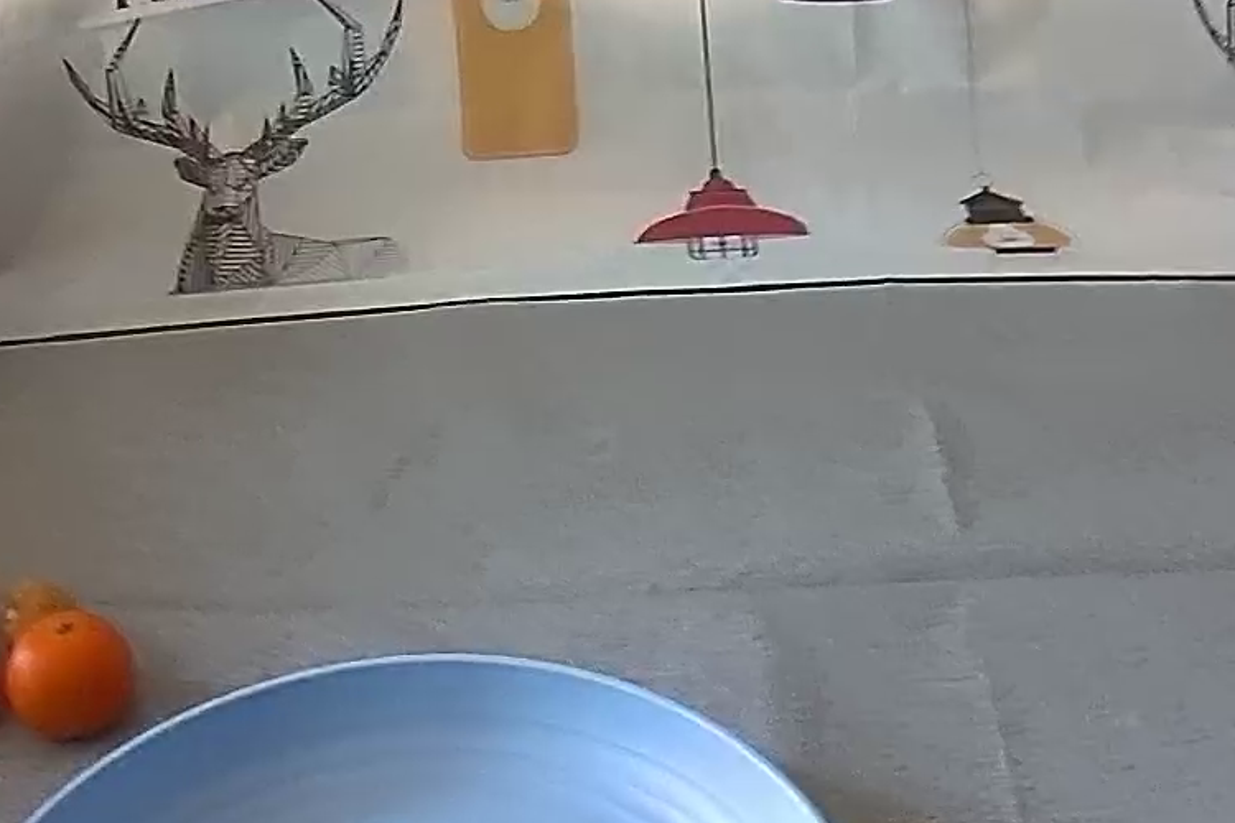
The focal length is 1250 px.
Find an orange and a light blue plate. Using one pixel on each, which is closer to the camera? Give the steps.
Orange: pixel (69, 657), depth ≈ 33.5 cm
Light blue plate: pixel (527, 784), depth ≈ 30.0 cm
Comparison: 30.0 < 33.5
Answer: light blue plate
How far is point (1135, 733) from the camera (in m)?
0.294
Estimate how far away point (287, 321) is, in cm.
55.5
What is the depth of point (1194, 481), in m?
0.376
